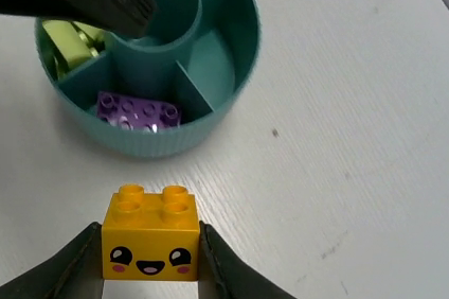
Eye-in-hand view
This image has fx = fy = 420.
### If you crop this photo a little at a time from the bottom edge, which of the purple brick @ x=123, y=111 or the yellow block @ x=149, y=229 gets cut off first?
The yellow block.

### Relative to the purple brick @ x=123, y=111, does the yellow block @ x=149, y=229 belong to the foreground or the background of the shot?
The foreground.

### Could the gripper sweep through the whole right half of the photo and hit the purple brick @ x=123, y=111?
No.

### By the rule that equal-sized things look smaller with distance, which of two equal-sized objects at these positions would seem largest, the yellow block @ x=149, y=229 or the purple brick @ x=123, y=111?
The yellow block.

